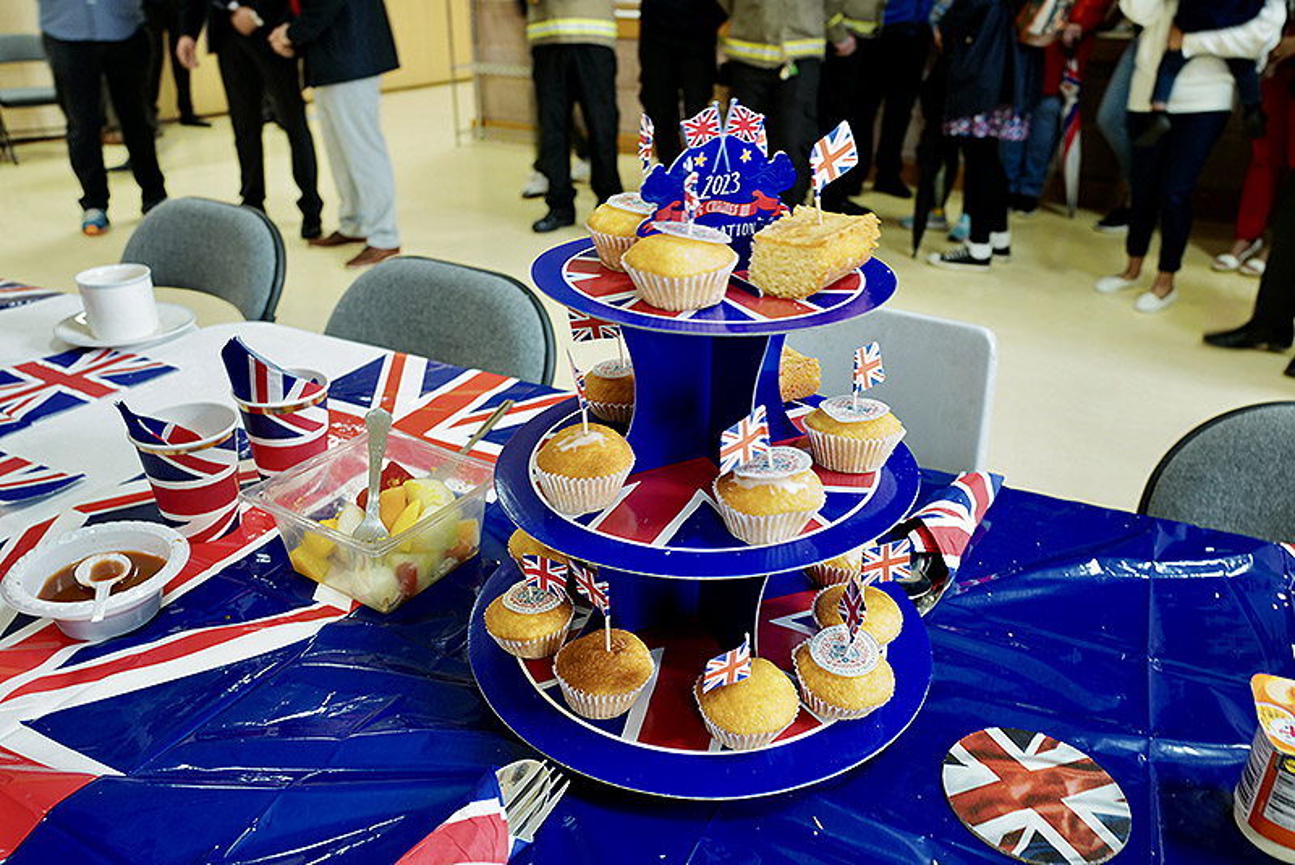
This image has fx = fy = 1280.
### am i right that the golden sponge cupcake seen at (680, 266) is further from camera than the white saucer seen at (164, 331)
no

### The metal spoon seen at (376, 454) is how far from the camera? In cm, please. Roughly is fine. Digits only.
92

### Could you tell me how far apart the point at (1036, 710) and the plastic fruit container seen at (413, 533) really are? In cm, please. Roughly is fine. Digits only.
43

